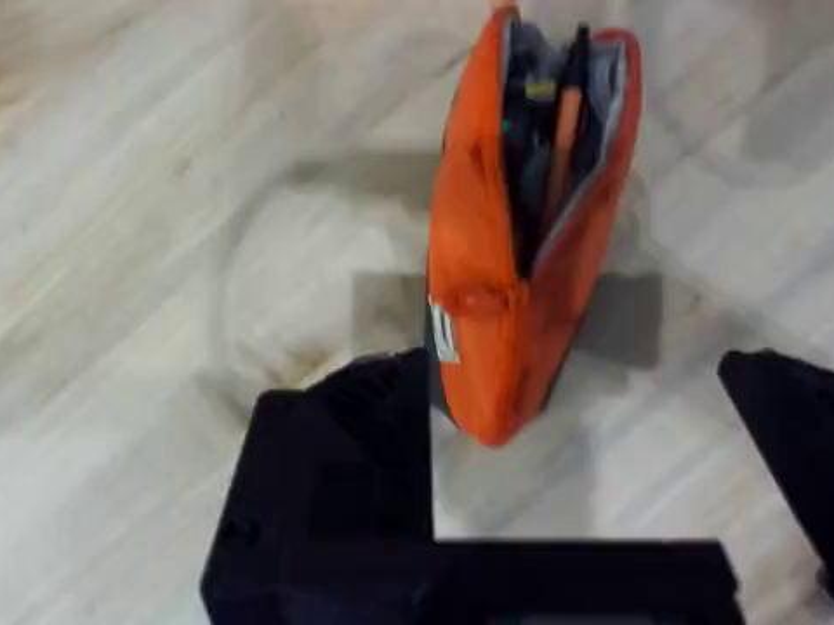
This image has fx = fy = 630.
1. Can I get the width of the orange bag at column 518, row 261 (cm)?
That'd be about 9.3 centimeters.
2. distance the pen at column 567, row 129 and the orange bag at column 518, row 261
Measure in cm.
It comes to 8.8 centimeters.
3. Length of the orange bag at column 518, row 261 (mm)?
I'd put the orange bag at column 518, row 261 at 225 millimeters.
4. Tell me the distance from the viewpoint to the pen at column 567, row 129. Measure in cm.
Maybe 33.6 centimeters.
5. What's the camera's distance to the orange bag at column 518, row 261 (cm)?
I'd estimate 29.8 centimeters.
